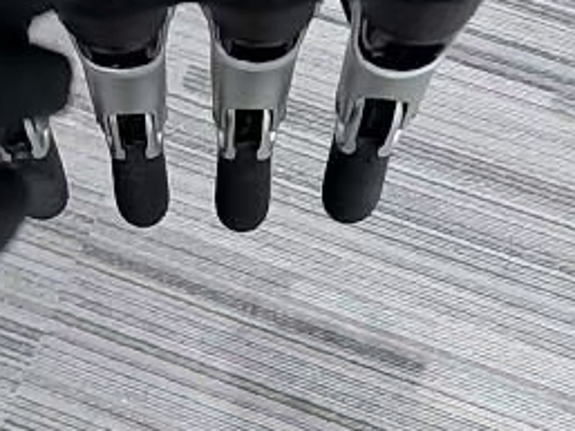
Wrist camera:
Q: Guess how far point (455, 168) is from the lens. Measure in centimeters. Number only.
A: 71.5
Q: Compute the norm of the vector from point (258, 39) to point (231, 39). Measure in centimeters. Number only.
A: 0.6
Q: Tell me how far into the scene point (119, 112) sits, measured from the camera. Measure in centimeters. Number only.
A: 15.8
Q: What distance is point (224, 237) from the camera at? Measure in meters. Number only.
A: 0.646
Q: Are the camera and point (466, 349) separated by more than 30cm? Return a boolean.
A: true
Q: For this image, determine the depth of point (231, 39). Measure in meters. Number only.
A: 0.146
